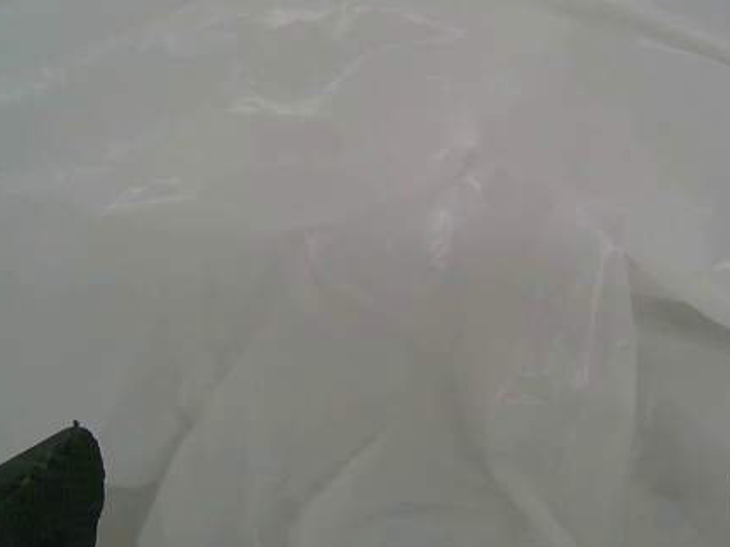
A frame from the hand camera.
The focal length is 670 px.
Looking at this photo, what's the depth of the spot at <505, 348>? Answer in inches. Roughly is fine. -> 7 in
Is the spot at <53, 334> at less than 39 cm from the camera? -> Yes
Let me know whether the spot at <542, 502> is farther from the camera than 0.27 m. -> No
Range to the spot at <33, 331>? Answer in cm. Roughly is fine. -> 18 cm
